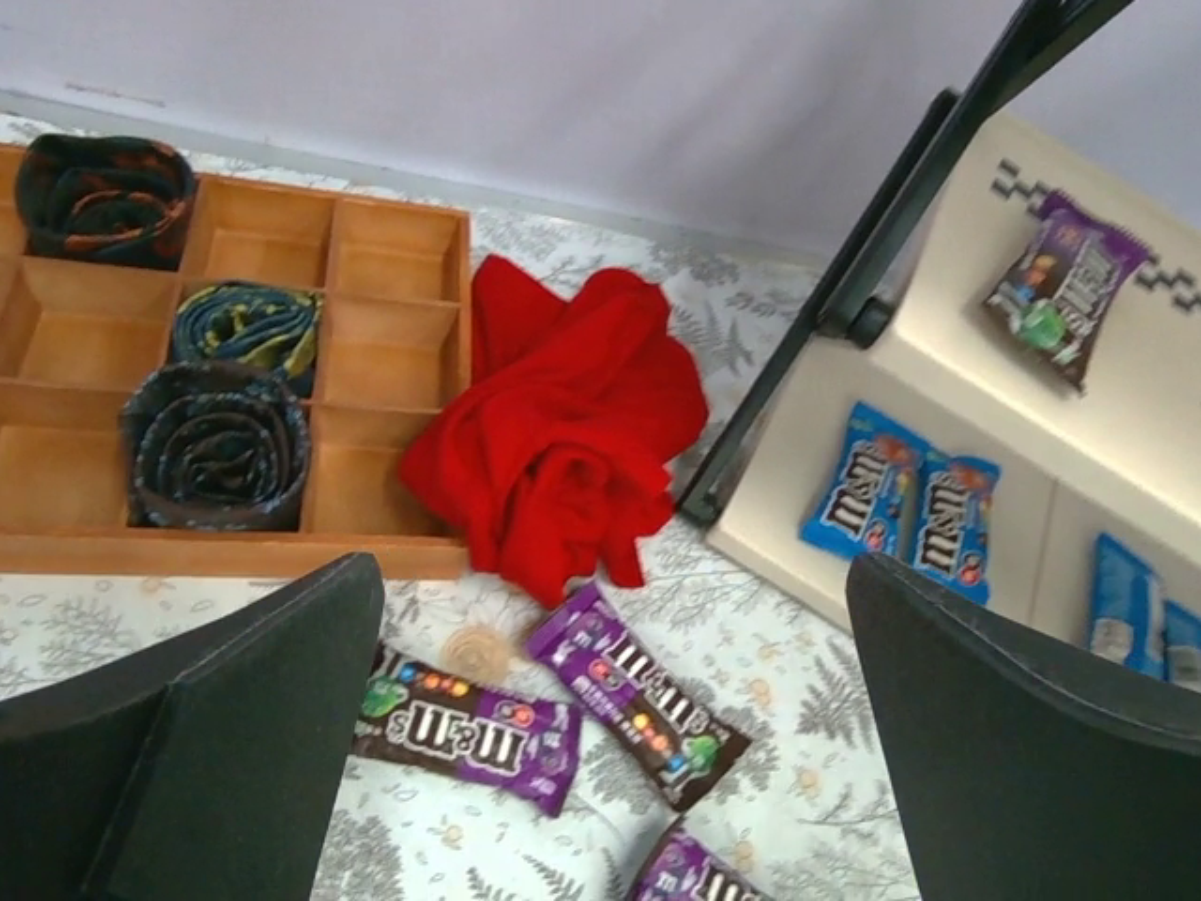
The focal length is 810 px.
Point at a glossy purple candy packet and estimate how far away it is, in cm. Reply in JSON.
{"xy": [441, 723], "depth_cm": 42.3}
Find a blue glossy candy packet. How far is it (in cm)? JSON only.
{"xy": [1126, 586], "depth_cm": 58.1}
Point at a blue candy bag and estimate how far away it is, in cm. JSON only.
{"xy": [856, 524], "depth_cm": 53.5}
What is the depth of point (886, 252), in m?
0.365
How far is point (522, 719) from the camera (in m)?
0.436
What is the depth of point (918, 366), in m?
0.365
